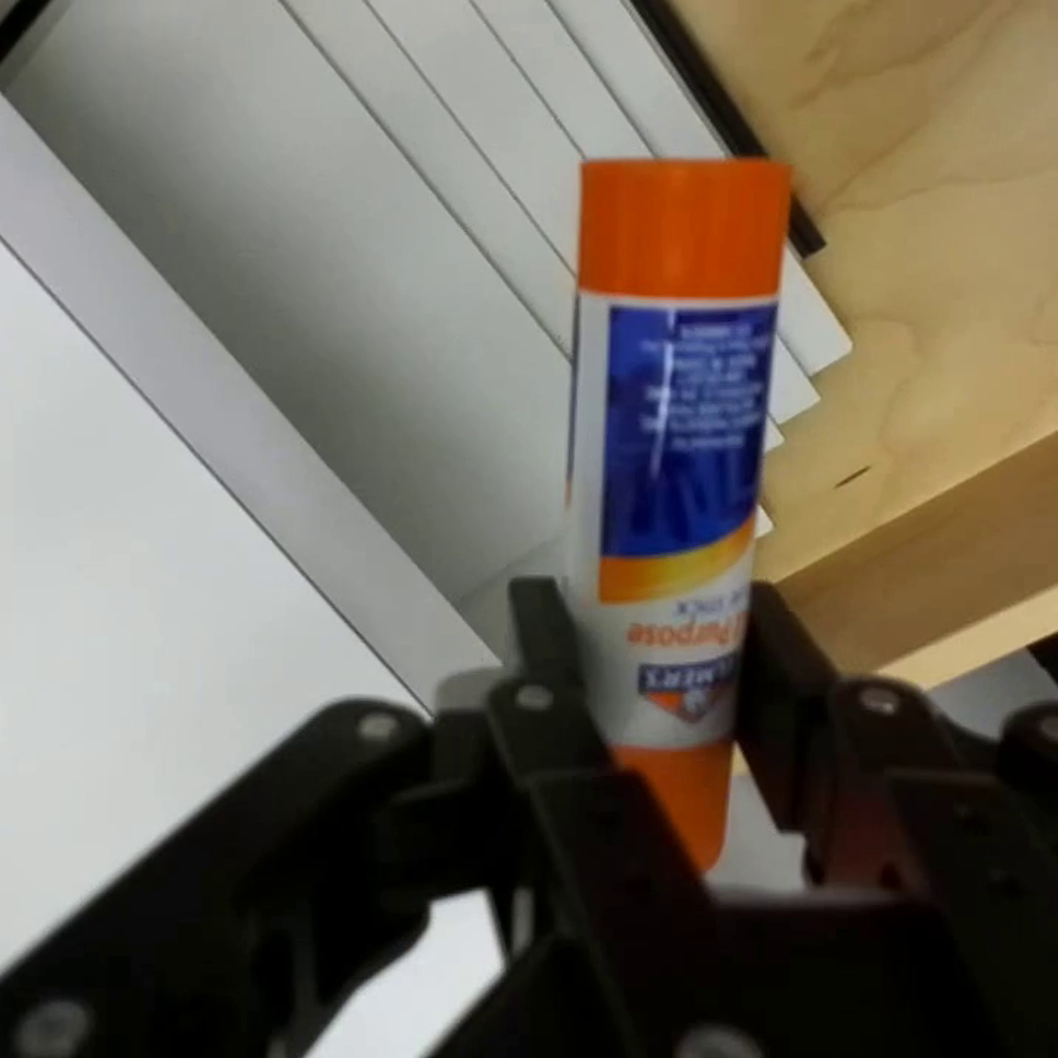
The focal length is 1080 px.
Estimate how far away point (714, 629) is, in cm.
14.3
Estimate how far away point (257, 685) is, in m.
0.268
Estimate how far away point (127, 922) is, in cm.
9.0
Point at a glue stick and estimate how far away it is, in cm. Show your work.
Location: (675, 441)
Opposite edges: (566, 510), (757, 519)
Size in the image = √((757 − 566)² + (519 − 510)²) = 191 px
Physical size ≈ 2.5 cm
Depth = focal length × physical size ÷ size in the image = 1080 × 2.5 ÷ 191 = 14.1 cm
